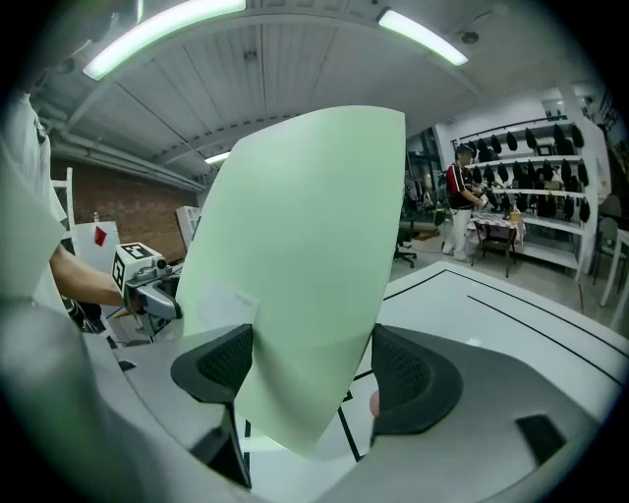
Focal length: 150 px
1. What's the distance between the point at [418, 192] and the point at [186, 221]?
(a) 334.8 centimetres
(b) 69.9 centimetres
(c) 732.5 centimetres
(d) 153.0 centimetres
c
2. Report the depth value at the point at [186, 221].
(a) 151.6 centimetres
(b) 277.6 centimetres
b
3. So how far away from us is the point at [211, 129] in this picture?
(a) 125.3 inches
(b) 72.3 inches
b
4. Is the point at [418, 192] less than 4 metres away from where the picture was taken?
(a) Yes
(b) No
b
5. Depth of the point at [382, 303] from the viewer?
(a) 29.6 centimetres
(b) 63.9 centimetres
a
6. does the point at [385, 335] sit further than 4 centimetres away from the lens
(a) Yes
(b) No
a
